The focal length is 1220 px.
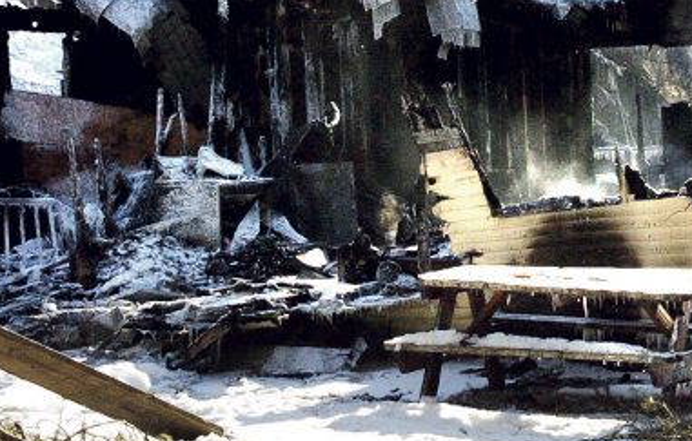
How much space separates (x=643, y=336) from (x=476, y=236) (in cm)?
199

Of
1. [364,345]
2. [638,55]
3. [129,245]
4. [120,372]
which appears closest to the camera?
[120,372]

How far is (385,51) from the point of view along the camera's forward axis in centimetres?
1824

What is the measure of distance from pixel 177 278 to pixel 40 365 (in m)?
8.29

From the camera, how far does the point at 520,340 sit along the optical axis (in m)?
9.54

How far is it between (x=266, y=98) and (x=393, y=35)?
2.14m

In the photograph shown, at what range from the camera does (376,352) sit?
11.7m

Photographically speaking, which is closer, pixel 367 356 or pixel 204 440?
pixel 204 440

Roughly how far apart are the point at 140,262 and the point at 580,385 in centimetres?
720

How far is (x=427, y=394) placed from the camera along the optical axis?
9.73 metres

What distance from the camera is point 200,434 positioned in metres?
7.13

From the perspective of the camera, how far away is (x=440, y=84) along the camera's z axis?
1903 cm

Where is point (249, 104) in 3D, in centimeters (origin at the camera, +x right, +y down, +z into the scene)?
(-144, -176, 1866)

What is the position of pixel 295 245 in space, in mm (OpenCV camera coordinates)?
(-649, 323, 16143)

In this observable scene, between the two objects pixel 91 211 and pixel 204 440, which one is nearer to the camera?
pixel 204 440

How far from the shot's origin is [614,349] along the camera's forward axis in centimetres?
875

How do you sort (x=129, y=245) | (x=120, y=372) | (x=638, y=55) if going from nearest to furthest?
(x=120, y=372), (x=129, y=245), (x=638, y=55)

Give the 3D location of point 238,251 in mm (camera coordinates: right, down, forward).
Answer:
(-1349, 383, 15895)

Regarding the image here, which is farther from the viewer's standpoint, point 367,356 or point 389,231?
point 389,231

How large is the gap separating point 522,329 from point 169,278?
5091 mm

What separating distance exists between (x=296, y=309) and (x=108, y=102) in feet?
31.0

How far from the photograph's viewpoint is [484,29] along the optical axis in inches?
773

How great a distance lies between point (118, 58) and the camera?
2052 cm
